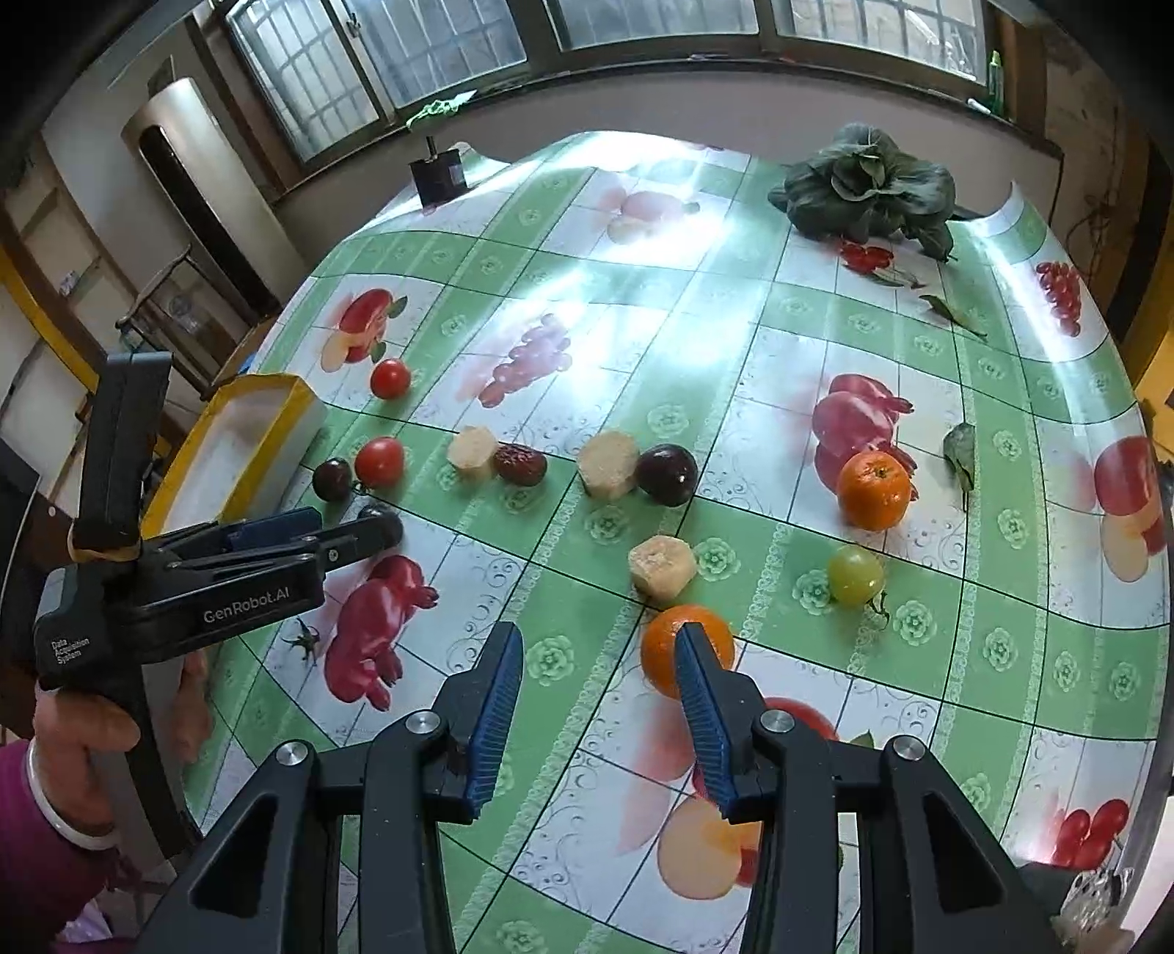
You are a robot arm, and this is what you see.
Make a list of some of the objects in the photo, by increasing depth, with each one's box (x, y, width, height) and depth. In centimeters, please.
1. green tomato: [827, 545, 58, 61]; 15.9 cm
2. orange fruit: [641, 605, 93, 94]; 15.9 cm
3. orange fruit: [836, 451, 76, 80]; 16.4 cm
4. beige root vegetable piece: [628, 535, 69, 67]; 18.1 cm
5. green leafy vegetable: [943, 422, 33, 88]; 18.6 cm
6. dark purple fruit: [635, 444, 64, 63]; 19.7 cm
7. beige root vegetable piece: [577, 430, 62, 70]; 21.4 cm
8. beige root vegetable piece: [447, 426, 51, 55]; 24.2 cm
9. red cherry tomato: [354, 437, 51, 51]; 24.7 cm
10. dark purple fruit: [312, 458, 41, 45]; 26.0 cm
11. red cherry tomato: [370, 358, 42, 42]; 29.2 cm
12. black plant pot: [410, 136, 58, 71]; 37.8 cm

